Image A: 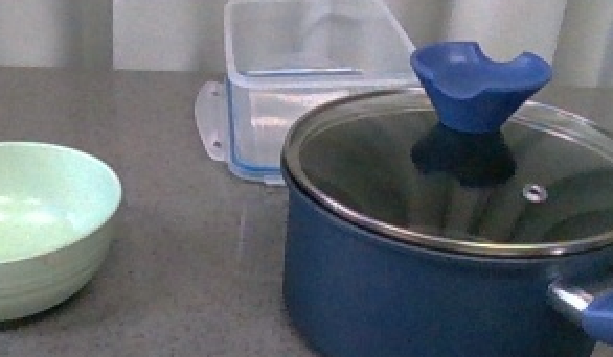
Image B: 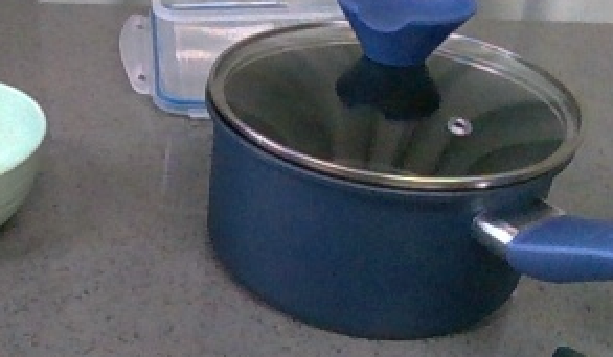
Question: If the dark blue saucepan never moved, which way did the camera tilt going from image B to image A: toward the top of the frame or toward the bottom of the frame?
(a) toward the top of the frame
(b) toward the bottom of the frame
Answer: (a)

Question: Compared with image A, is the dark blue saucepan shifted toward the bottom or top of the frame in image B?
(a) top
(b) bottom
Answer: (a)

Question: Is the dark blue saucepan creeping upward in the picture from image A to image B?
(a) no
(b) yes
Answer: (b)

